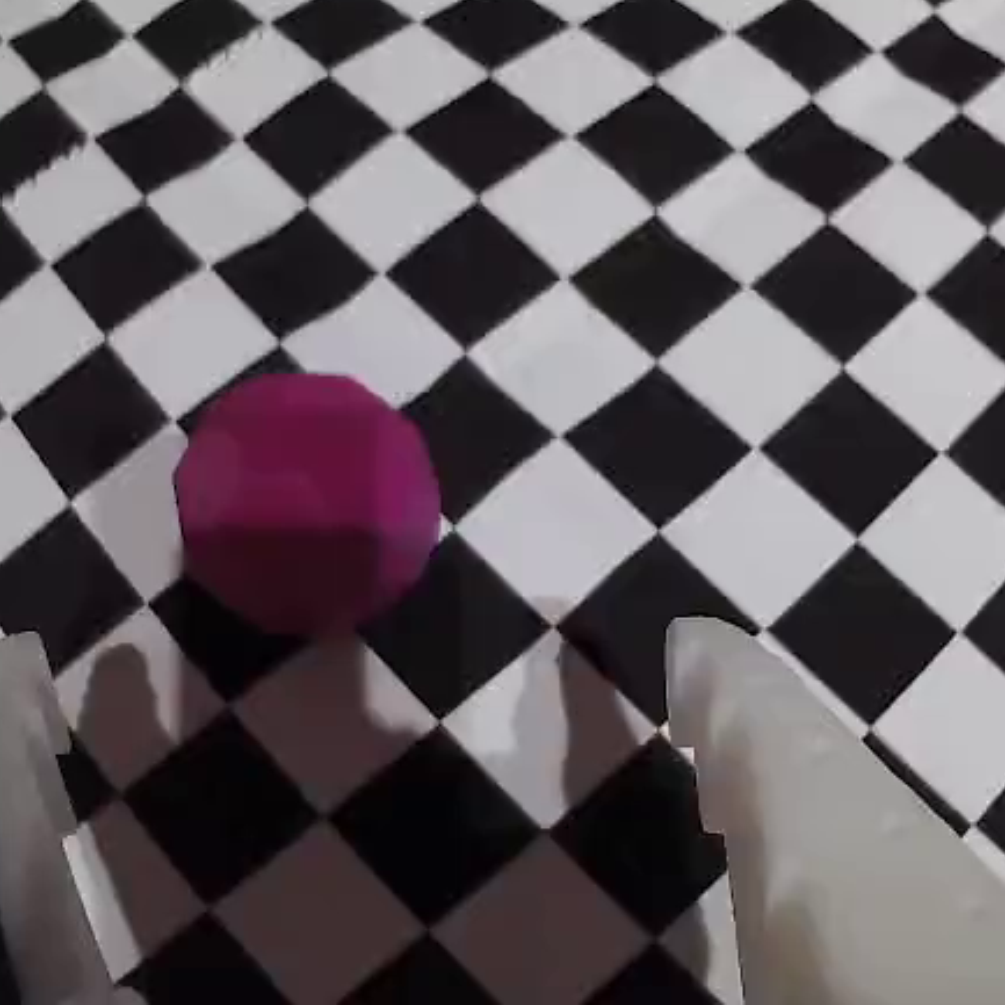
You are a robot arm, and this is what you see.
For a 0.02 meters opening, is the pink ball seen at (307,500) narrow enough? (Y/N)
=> N
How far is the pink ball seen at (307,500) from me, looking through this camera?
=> 14.4 centimeters
